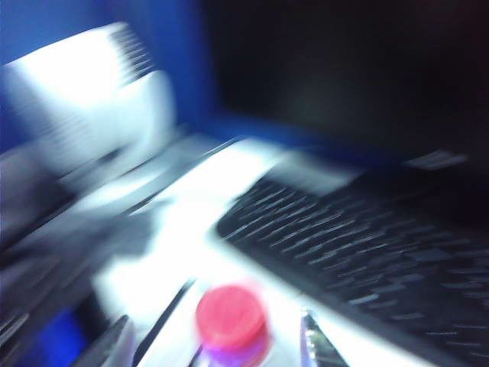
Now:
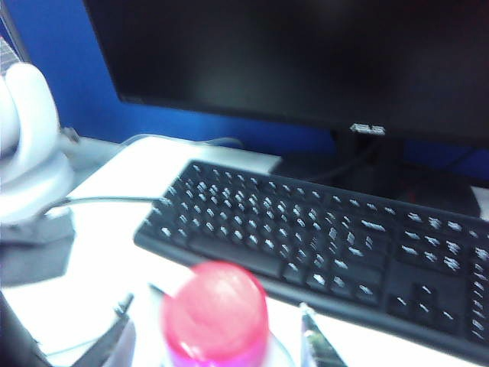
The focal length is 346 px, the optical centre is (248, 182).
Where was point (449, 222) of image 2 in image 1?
out of view
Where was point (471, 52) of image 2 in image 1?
out of view
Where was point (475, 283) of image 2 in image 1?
out of view
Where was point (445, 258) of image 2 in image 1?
out of view
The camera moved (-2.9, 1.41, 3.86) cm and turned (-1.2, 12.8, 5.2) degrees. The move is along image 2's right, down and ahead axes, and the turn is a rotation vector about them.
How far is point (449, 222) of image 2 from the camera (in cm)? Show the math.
Match in image 1: out of view, so can't triangulate
Depth ≈ 37.1 cm
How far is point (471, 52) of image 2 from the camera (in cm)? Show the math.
Match in image 1: out of view, so can't triangulate
Depth ≈ 26.6 cm
